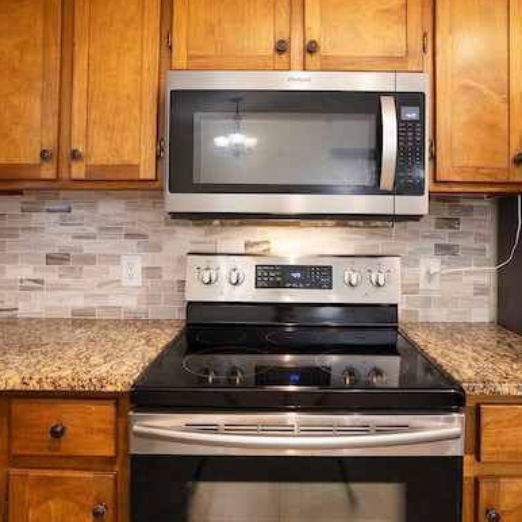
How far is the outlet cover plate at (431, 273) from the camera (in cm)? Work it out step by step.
Edges: (430, 257), (429, 290)
Physical size ~ 12.7 cm
Size in the image = sqrt((430 - 429)**2 + (290 - 257)**2) = 33 px
Focal length ~ 450 px
Distance = focal length * physical size / size in the image = 450 * 12.7 / 33 = 173.2 cm
